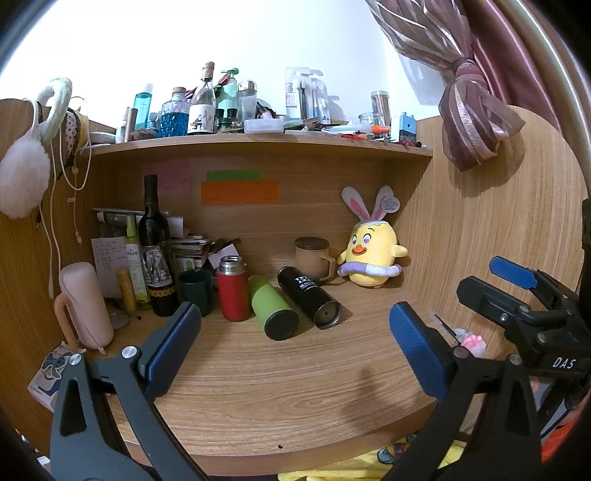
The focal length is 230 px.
Query: In this image, which is closer: the point at x=487, y=297 or the point at x=409, y=78?
Result: point at x=487, y=297
Query: Locate a cluttered shelf with one point. Don't guess: give 'not visible' if it isn't shown.
Result: x=258, y=142
Query: Locate a wine bottle and estimate the distance from the camera (cm). Don't guess: give 'not visible' if it isn't shown.
Result: x=155, y=252, 37.8 cm
Query: Tell me if the red flask is beyond 80 cm from the camera. (Y/N)
Don't guess: give 'not visible' if it isn't shown.
Result: N
Query: Locate a yellow plush chick with one point. Don't guess: give 'not visible' if it isn't shown.
Result: x=373, y=255
